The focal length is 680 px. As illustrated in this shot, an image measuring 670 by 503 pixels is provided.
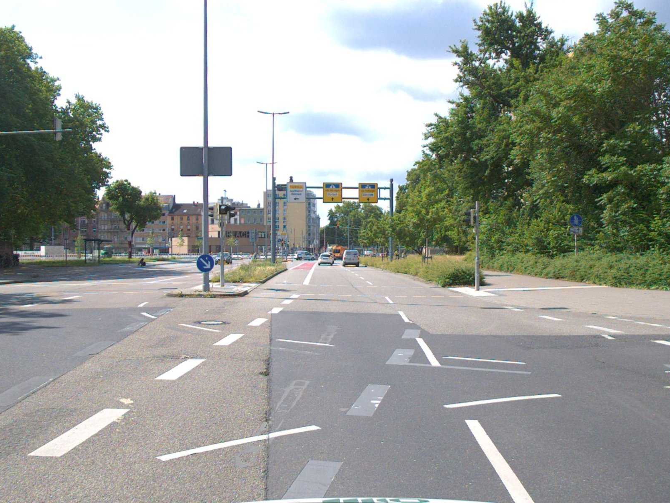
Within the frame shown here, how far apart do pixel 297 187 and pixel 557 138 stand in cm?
3181

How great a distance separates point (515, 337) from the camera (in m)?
12.3

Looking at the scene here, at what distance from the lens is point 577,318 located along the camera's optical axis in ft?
52.2

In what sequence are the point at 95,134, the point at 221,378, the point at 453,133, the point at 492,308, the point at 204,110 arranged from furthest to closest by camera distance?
the point at 95,134 → the point at 453,133 → the point at 204,110 → the point at 492,308 → the point at 221,378

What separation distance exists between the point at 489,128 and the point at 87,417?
4506 cm

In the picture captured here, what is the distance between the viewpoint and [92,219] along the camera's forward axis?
67.5m

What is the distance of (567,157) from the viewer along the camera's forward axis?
32279 millimetres

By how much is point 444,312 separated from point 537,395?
1024 centimetres

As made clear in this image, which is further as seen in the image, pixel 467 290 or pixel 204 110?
pixel 467 290

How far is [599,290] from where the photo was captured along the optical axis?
79.4 feet

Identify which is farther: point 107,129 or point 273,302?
point 107,129

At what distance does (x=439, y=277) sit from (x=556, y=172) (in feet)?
25.5

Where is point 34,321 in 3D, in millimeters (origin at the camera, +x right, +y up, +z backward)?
(-6472, -1440, -14638)

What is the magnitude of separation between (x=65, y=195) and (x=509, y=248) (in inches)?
1344

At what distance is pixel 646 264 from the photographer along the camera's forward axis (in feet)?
84.4

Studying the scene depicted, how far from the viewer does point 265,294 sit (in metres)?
23.3

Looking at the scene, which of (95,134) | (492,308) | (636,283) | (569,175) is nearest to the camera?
(492,308)

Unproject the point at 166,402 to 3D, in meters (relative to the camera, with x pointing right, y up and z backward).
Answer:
(-1.68, -1.44, -6.78)

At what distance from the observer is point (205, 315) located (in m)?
15.4

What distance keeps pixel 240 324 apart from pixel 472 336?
4.70m

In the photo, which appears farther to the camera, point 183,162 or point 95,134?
point 95,134

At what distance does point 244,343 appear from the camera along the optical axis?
10.8m

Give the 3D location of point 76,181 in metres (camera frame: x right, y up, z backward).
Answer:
(-19.29, 4.96, -50.50)
